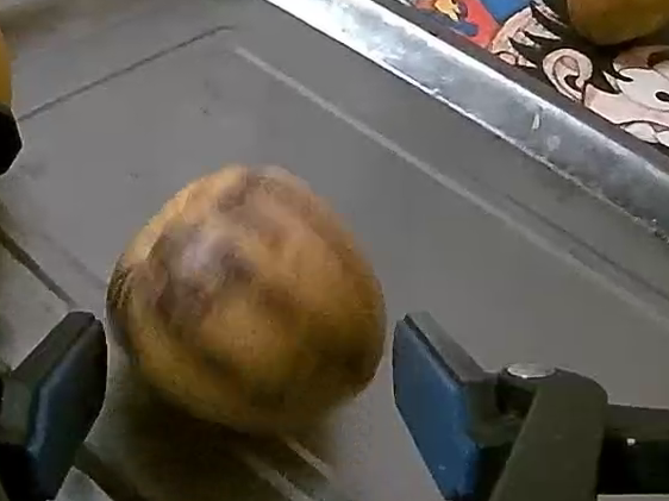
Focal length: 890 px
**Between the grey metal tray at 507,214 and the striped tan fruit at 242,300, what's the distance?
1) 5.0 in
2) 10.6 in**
1

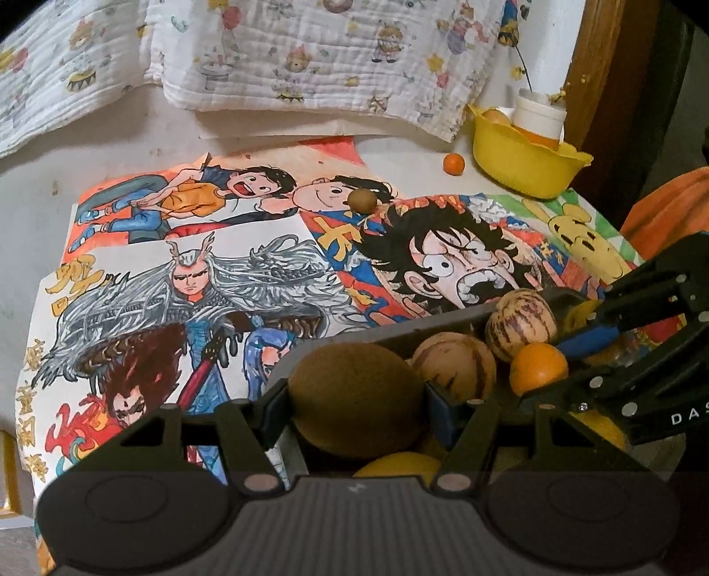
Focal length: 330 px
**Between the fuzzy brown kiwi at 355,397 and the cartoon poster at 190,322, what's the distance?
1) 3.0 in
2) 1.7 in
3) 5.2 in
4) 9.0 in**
3

